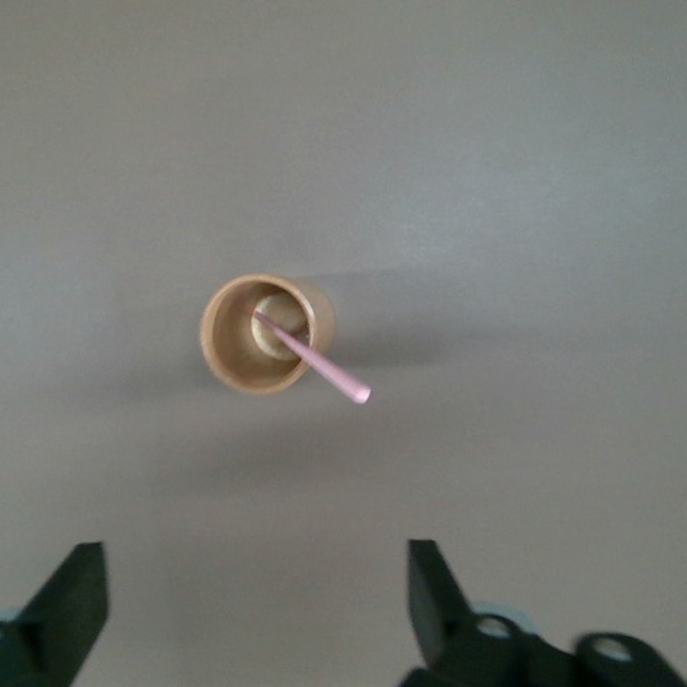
- sideways move to the pale pink chopstick @ (346, 384): Right 0.04m.
- hand lateral shift for the orange-brown cup @ (243, 352): Left 0.03m.
- camera-to-orange-brown cup @ (243, 352) distance: 0.48m.
- Wrist camera up/down from the gripper axis toward the pale pink chopstick @ (346, 384): Up.
